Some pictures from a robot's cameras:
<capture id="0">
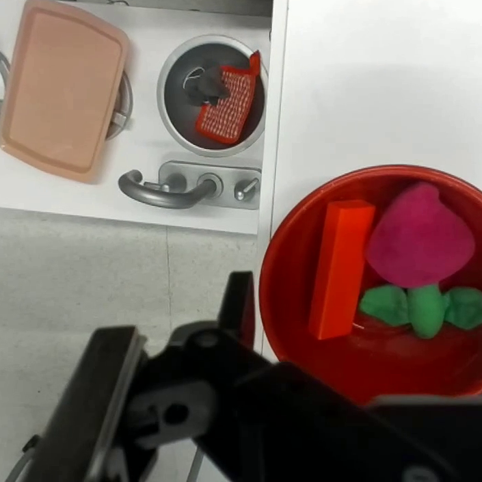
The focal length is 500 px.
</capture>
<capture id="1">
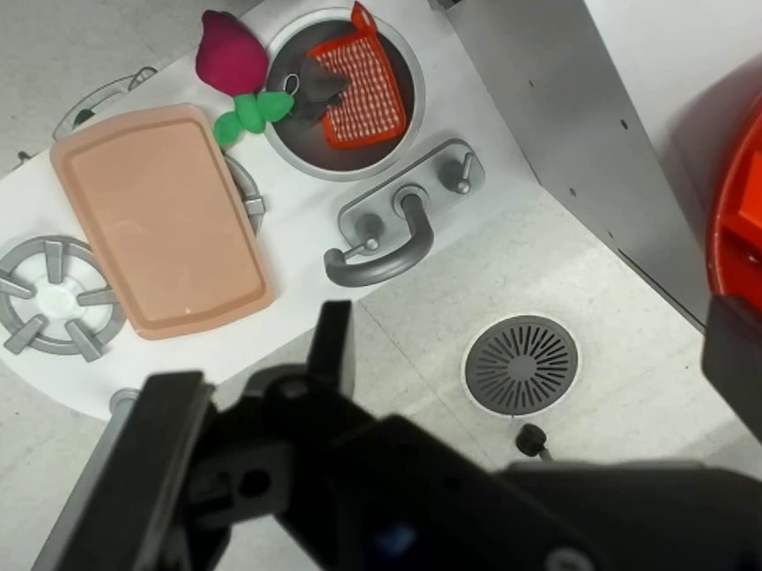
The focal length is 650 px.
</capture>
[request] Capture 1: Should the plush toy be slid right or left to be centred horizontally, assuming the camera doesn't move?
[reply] Right.
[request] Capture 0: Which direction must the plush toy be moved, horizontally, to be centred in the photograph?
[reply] Left.
